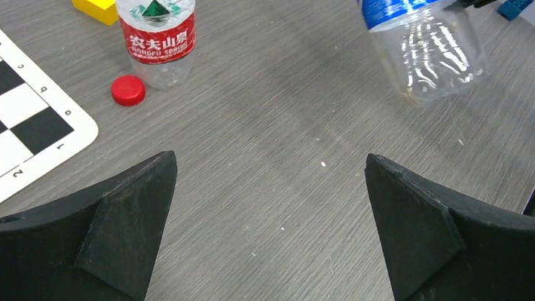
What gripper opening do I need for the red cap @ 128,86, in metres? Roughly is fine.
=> About 0.03 m.
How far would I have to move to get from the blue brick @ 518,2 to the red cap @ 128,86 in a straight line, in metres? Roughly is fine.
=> 0.64 m
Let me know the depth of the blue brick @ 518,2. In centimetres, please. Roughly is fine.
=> It's roughly 56 cm from the lens.
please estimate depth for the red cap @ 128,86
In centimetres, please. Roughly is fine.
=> 32 cm from the camera.
